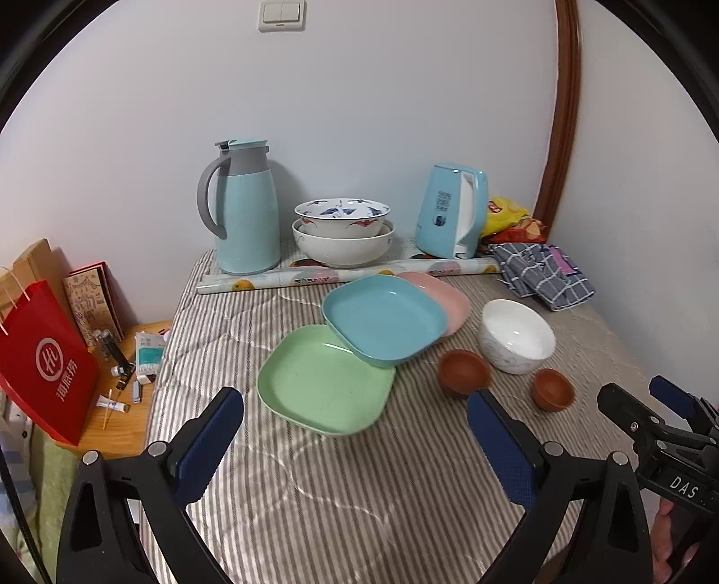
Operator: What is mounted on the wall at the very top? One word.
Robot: Switch
Operator: Which is the closer of the two, the blue kettle at (452, 211) or the teal thermos jug at (245, 211)?
Robot: When the blue kettle at (452, 211) and the teal thermos jug at (245, 211) are compared by distance to the camera, the closer is the teal thermos jug.
Operator: How far would I have to move to get from the surface at (202, 231) to the surface at (241, 468) in a straight line?
Robot: The surface at (202, 231) and the surface at (241, 468) are 49.4 centimetres apart.
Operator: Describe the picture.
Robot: Robot grippers reach over a striped cloth-covered surface holding plates, bowls, a jug and a kettle, with a red bag off to the left.
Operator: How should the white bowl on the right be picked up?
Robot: Grip its rim gently
Operator: Estimate depth: the green plate at (324, 380).
Robot: From where the picture was taken, the green plate at (324, 380) is about 31.6 centimetres away.
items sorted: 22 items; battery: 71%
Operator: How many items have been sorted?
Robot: 22 items
Operator: For the white bowl at (517, 335) and the folded checked cloth at (542, 274), which is farther from the camera?
Robot: Of the pair the white bowl at (517, 335) and the folded checked cloth at (542, 274), the one farther out is the folded checked cloth.
